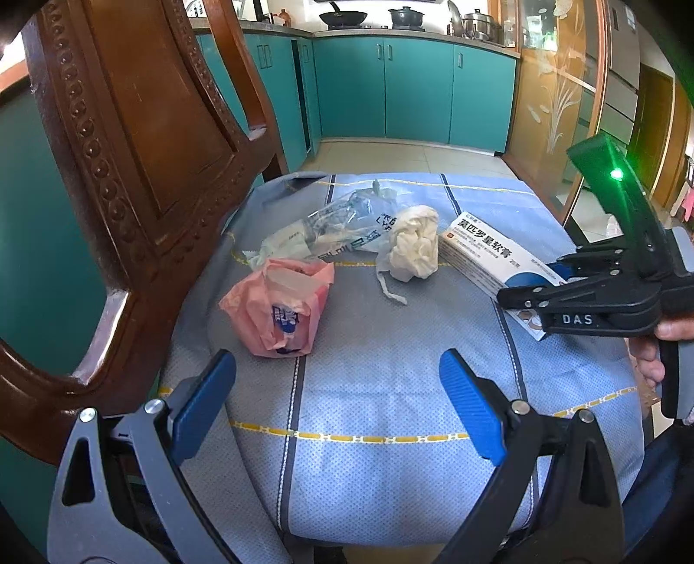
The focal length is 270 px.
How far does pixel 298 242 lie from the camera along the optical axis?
199 millimetres

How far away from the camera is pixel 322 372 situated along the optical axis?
0.587ft

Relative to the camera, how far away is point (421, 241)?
0.683 ft

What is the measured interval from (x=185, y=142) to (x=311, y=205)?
180 millimetres

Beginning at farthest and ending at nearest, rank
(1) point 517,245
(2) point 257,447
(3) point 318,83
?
(3) point 318,83, (1) point 517,245, (2) point 257,447

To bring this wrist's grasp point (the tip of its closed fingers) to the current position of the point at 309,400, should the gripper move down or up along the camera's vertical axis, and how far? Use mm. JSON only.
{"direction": "down", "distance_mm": 46}

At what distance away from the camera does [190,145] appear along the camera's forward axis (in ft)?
0.54

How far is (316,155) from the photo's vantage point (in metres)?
1.46

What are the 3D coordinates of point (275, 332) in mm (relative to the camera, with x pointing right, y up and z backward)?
(-40, -34, -168)

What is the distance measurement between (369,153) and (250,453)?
5.187 feet

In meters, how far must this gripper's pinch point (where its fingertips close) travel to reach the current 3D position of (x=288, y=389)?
0.07

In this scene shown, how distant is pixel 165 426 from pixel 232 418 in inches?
4.33

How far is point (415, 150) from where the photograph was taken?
1.45 m

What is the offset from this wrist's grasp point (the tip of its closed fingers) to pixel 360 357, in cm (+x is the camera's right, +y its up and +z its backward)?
(1.7, -2.1, -5.4)

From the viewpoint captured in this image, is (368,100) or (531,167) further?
(368,100)

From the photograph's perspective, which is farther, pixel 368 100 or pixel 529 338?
pixel 368 100

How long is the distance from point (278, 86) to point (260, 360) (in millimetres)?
1090

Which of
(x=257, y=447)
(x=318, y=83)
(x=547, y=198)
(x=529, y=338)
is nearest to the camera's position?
(x=257, y=447)

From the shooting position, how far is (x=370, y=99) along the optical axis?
134.4 centimetres

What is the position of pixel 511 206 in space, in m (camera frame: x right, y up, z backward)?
(0.233, 0.097, -0.290)

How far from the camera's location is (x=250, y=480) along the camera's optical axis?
0.412ft

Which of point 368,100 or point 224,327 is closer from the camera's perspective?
point 224,327

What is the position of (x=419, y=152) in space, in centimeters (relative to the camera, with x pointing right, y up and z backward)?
(50.3, 76.6, -143.0)

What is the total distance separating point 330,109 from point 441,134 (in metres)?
0.72

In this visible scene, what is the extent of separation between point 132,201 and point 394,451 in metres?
0.21

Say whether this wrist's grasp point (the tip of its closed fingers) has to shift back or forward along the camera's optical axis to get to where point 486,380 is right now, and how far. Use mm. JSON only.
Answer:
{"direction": "back", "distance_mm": 50}

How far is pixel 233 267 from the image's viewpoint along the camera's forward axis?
243 millimetres
